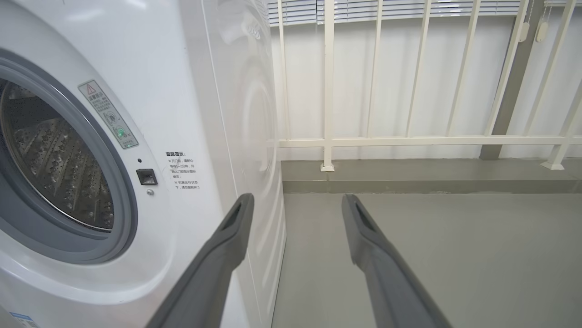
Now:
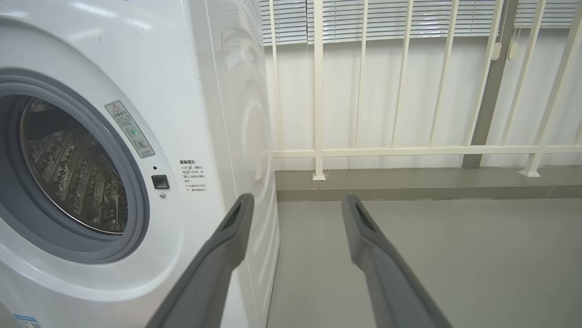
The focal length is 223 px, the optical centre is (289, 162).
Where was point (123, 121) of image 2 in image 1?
[100, 105]
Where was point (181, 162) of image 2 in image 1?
[167, 154]
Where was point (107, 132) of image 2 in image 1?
[83, 119]
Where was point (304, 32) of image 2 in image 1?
[314, 11]
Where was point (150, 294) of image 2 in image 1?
[144, 299]
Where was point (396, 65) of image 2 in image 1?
[413, 47]
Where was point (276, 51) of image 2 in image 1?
[283, 32]
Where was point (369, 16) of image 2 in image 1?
out of view
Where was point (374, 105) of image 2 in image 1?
[388, 92]
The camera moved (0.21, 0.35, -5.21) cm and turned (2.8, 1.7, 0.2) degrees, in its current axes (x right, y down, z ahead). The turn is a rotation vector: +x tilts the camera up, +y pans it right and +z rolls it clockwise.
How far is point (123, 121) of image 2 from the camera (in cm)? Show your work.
In image 1: (100, 105)
Lens distortion: small
With the camera's turn undone = (100, 105) rotated by (-2.8, -1.7, -0.2) degrees = (90, 116)
Parallax in x = 90 - 123 = -33 px
Pixels from centre = 90 - 289 = -199 px
Depth = (focal length · move right - pixels from centre · move ahead) / parallax = (223 · 0.21 - (-199) · (-5.21)) / (-33) = (46.83 - 1036.79) / (-33) = -989.96 / (-33) = 30.0 cm
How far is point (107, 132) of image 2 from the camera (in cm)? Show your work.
In image 1: (83, 119)
Lens distortion: too large to triangulate
Depth ≈ 30.0 cm
